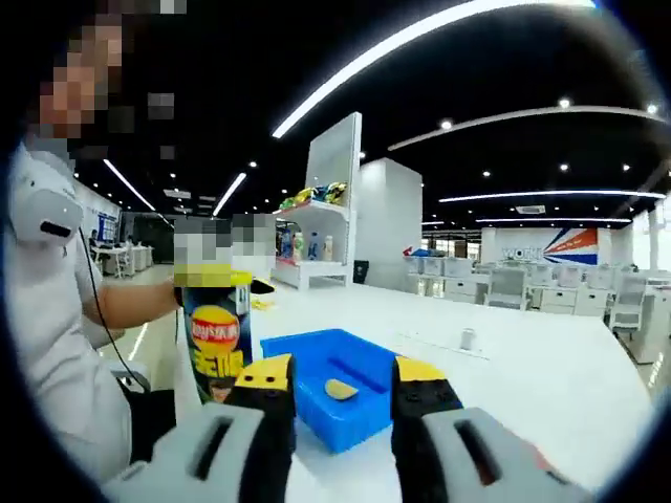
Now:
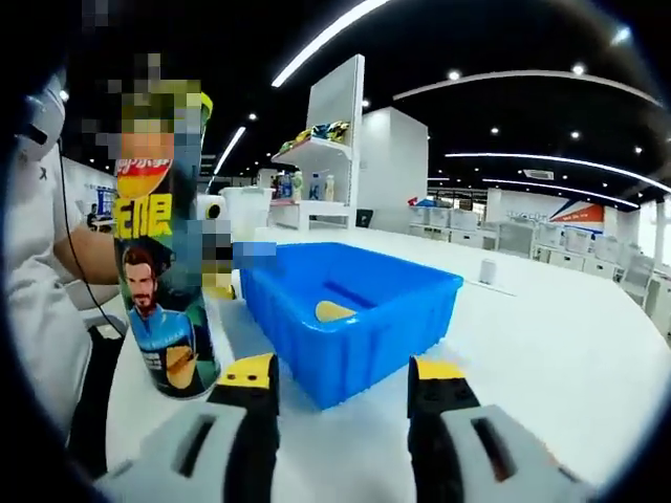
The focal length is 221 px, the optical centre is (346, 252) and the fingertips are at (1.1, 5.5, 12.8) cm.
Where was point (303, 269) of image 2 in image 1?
[312, 352]
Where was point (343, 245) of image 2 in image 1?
[344, 332]
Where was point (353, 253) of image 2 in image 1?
[353, 340]
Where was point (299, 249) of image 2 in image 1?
[308, 338]
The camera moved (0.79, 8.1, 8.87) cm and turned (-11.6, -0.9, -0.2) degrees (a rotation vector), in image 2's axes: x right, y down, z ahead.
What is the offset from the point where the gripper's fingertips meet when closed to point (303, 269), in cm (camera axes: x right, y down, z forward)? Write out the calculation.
Match in image 1: (312, 352)
Lens distortion: too large to triangulate
Depth by eye: about 33.1 cm
Right of the camera = (x - centre x) * depth / focal length = (303 - 346) * 33.1 / 221 = -6.4 cm
Down from the camera = (y - centre y) * depth / focal length = (269 - 252) * 33.1 / 221 = 2.5 cm
From the fingertips = (right, down, depth) - fingertips = (-6.4, 2.5, 33.1) - (1.1, 5.5, 12.8) = (-7.5, -3.0, 20.3) cm
Is that point where the fingertips would close? no
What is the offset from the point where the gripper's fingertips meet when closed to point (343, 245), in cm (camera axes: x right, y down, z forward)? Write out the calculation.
Match in image 1: (344, 332)
Lens distortion: too large to triangulate
Depth by eye: about 34.2 cm
Right of the camera = (x - centre x) * depth / focal length = (343 - 346) * 34.2 / 221 = -0.5 cm
Down from the camera = (y - centre y) * depth / focal length = (245 - 252) * 34.2 / 221 = -1.1 cm
From the fingertips = (right, down, depth) - fingertips = (-0.5, -1.1, 34.2) - (1.1, 5.5, 12.8) = (-1.6, -6.6, 21.4) cm
Is that point where the fingertips would close? no
